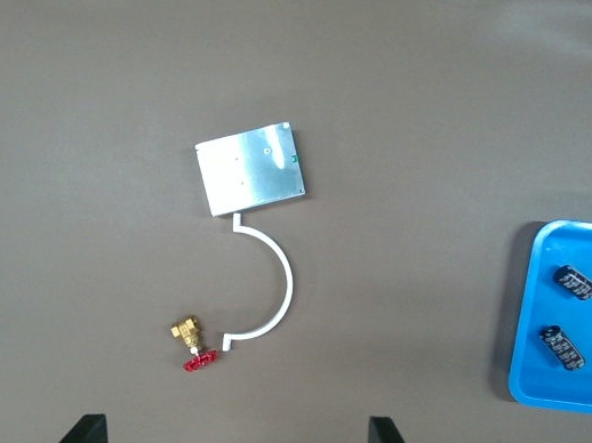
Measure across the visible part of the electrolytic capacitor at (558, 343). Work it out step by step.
Real size ≈ 7.0 cm
Opposite edges: (546, 328), (578, 368)
Size in pixels = √((578 - 546)² + (368 - 328)²) = 51 px
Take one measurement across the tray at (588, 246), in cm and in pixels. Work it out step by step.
Real size ≈ 26.0 cm
Opposite edges: (566, 409), (589, 223)
Size in pixels = √((589 - 566)² + (409 - 223)²) = 187 px
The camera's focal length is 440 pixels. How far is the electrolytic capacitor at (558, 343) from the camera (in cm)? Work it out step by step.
Depth = focal length × real size / size in pixels = 440 × 7.0 / 51 = 60.4 cm
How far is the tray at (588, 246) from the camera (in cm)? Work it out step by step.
Depth = focal length × real size / size in pixels = 440 × 26.0 / 187 = 61.2 cm
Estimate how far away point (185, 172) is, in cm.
63.5
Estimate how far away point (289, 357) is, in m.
0.66
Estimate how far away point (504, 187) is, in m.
0.62
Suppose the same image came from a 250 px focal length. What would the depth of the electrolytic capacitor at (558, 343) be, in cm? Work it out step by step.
Depth = focal length × real size / size in pixels = 250 × 7.0 / 51 = 34.3 cm
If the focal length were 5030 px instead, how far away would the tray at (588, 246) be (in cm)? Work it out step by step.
Depth = focal length × real size / size in pixels = 5030 × 26.0 / 187 = 699.4 cm
